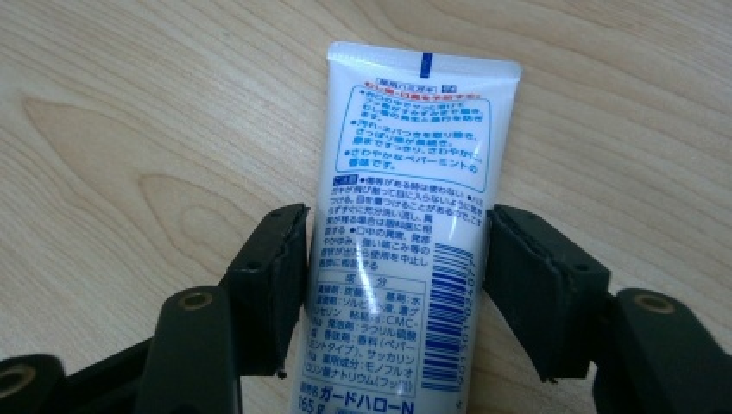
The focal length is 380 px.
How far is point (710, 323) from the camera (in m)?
0.107
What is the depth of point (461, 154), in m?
0.101
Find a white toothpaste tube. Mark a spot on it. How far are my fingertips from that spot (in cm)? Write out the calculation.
Where the fingertips would meet: pixel (395, 228), depth ≈ 11.2 cm
White toothpaste tube: pixel (415, 147), depth ≈ 10.2 cm
Ahead = object depth - fingertip depth = 10.2 - 11.2 = -1.0 cm
Right of the fingertips ≈ 0.5 cm
Down from the fingertips ≈ -2.3 cm
Straight-line distance = sqrt(ahead^2 + right^2 + down^2) = sqrt((-1.0)^2 + 0.5^2 + (-2.3)^2) = 2.6 cm
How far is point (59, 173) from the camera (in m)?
0.128
